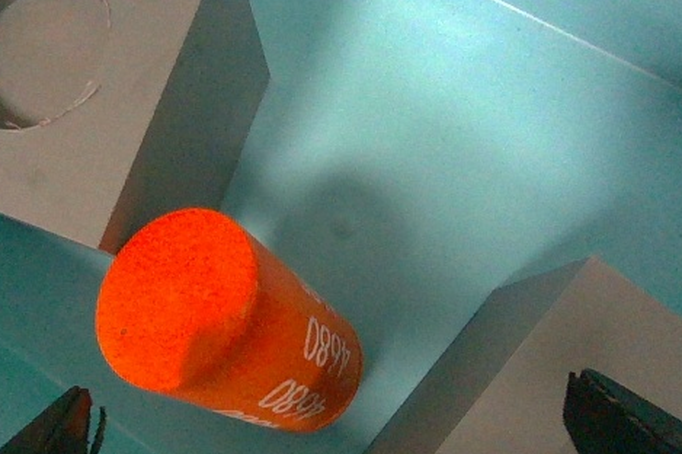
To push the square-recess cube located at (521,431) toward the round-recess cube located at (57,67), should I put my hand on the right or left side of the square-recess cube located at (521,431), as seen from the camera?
Right

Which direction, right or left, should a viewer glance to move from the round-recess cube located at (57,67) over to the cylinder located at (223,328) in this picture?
Right

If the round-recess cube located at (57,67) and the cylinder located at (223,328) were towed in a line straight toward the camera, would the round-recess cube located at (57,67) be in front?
No

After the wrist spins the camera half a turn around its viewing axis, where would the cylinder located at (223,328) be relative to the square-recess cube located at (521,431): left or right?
Right

